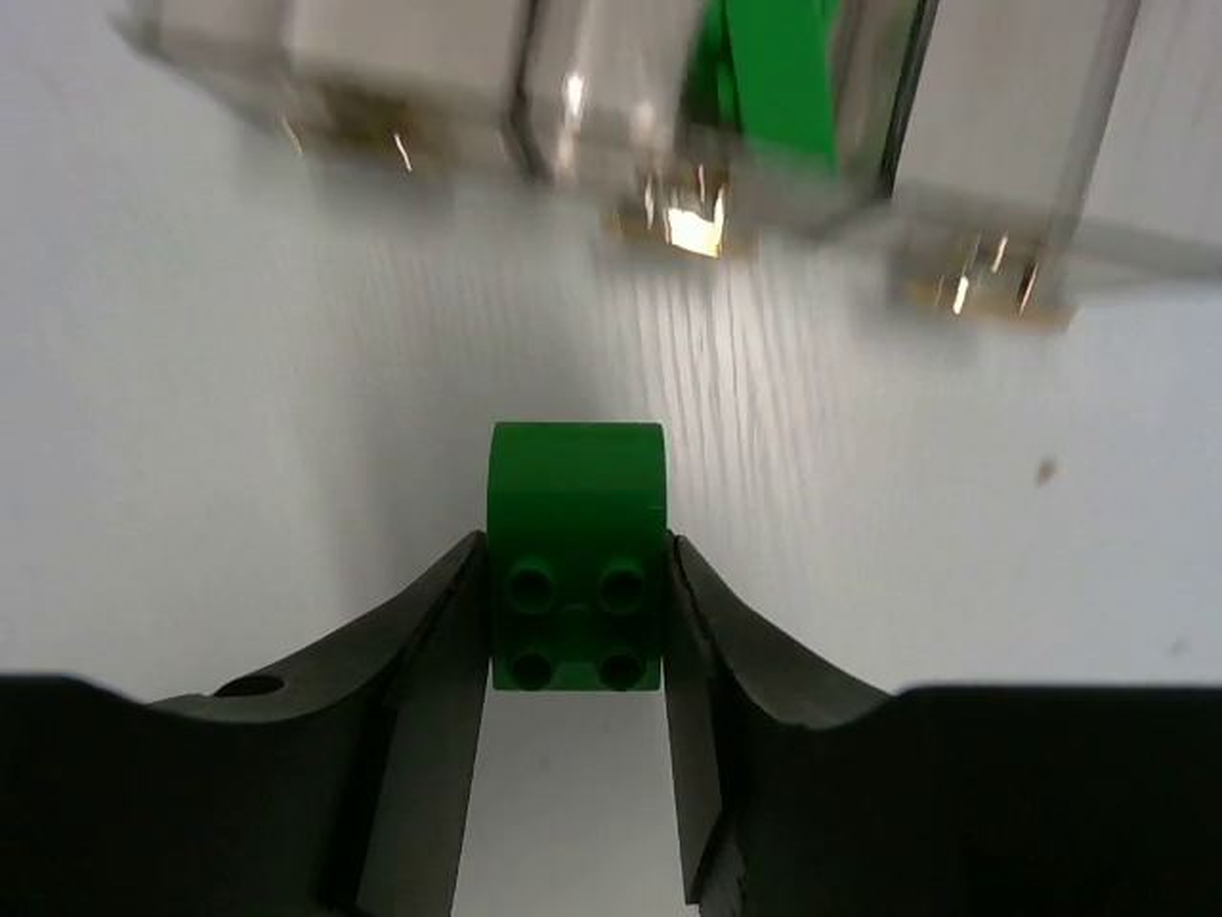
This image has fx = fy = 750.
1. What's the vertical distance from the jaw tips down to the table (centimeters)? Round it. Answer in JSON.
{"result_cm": 8}
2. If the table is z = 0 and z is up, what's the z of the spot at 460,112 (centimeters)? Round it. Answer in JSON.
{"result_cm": 0}
